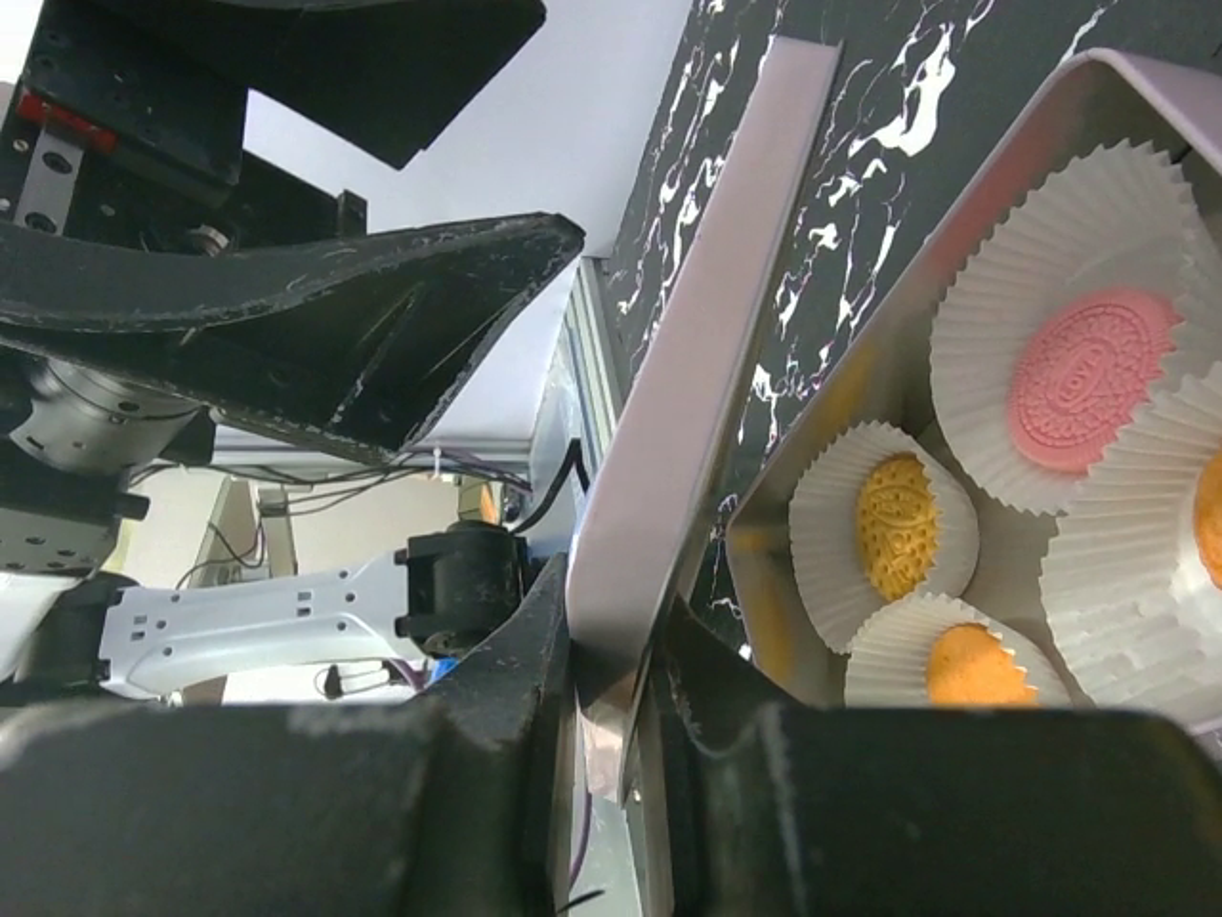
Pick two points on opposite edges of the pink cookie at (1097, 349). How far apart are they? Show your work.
Real size ≈ 4.4 cm
Opposite edges: (1037, 463), (1131, 288)
Size in the image = √((1131 - 1037)² + (463 - 288)²) = 199 px
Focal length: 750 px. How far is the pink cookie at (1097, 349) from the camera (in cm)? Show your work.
Depth = focal length · real size / size in the image = 750 · 4.4 / 199 = 16.6 cm
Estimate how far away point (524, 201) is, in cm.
61.9
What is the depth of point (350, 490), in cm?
87.7
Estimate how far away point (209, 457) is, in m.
0.307
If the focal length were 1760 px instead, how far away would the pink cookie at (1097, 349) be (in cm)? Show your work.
Depth = focal length · real size / size in the image = 1760 · 4.4 / 199 = 38.9 cm
